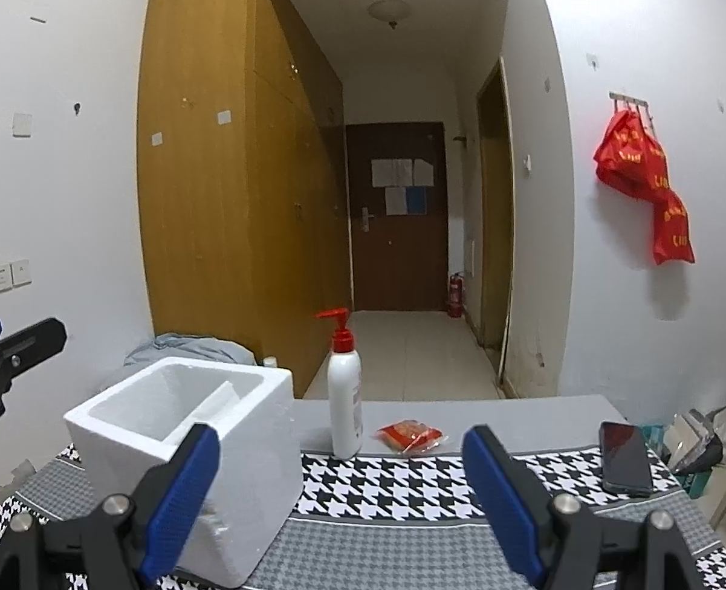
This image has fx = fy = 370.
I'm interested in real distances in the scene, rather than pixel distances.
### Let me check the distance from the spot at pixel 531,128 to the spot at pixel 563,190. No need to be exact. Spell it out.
Forty-eight centimetres

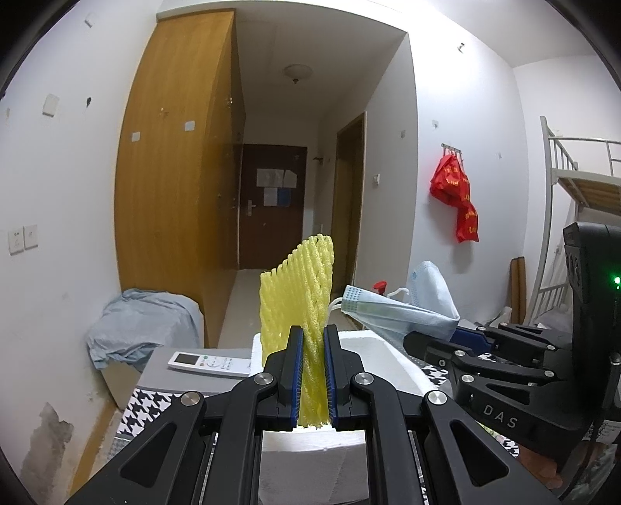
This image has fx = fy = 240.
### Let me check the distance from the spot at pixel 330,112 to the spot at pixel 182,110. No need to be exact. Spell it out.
Two hundred fifty-one centimetres

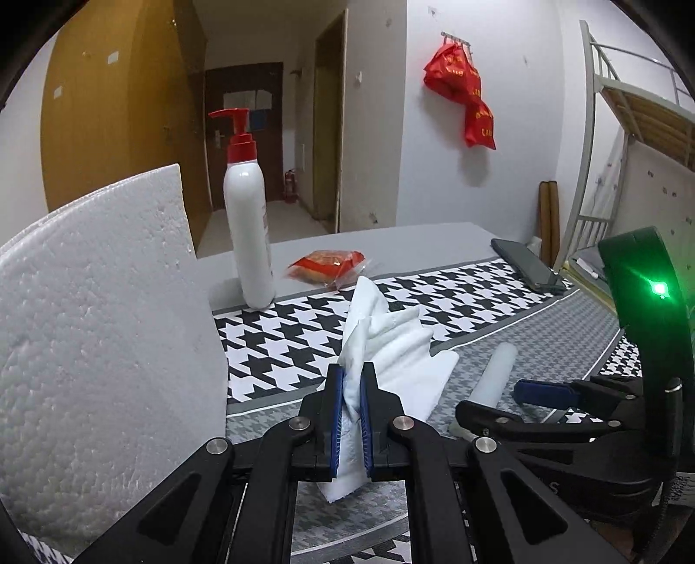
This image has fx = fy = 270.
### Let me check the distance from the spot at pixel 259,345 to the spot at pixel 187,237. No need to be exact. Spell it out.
Twelve centimetres

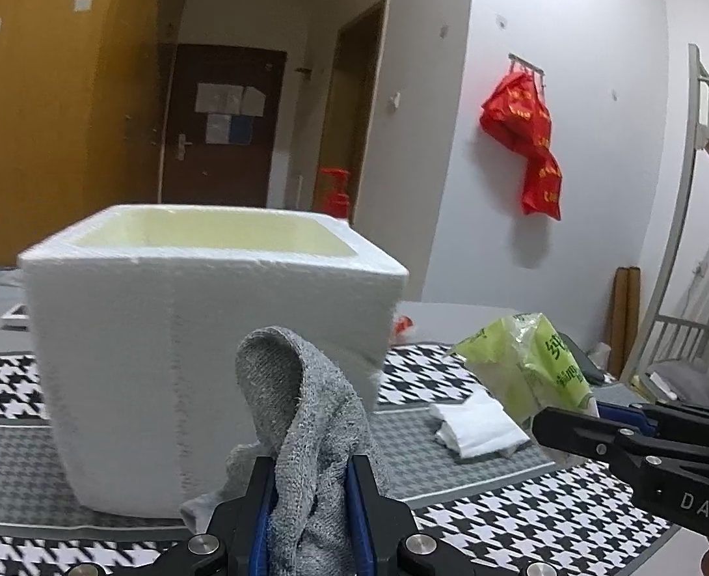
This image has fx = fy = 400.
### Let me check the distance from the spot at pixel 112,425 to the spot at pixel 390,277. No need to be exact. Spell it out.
Fifteen centimetres

